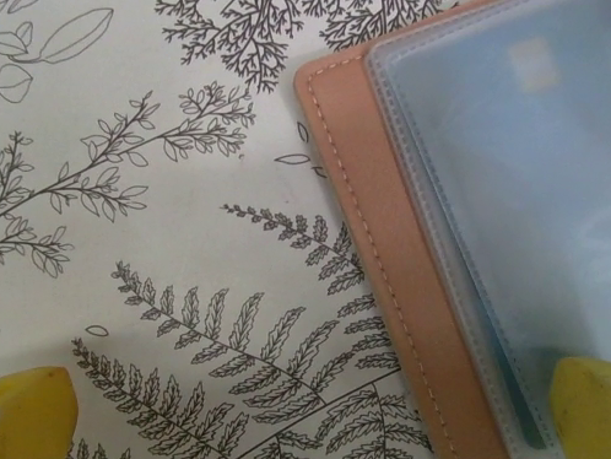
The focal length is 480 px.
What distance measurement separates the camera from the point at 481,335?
4.20 inches

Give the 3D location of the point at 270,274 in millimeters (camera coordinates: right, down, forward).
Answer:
(-8, 10, 109)

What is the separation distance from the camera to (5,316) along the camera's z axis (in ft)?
0.362

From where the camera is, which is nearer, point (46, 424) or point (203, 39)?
point (46, 424)

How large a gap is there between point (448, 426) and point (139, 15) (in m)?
0.119

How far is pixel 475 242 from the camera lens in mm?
106

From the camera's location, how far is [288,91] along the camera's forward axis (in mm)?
111

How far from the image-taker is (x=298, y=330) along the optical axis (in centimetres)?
10.9

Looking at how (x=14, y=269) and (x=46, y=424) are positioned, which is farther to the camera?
(x=14, y=269)

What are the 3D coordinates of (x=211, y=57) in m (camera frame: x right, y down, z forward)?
(-0.022, -0.041, 0.111)

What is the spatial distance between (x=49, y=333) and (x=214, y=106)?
0.213 ft

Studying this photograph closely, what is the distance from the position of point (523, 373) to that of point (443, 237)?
0.112ft

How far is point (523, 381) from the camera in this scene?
0.105 metres

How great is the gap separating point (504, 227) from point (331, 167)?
0.133 ft

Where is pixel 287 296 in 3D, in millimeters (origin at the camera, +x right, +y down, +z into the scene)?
(-4, 15, 109)

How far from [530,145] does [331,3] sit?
0.056m

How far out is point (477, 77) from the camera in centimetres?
10.7

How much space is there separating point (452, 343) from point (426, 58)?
0.064 meters

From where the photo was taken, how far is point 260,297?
0.358 feet

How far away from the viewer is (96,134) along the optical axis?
0.365ft
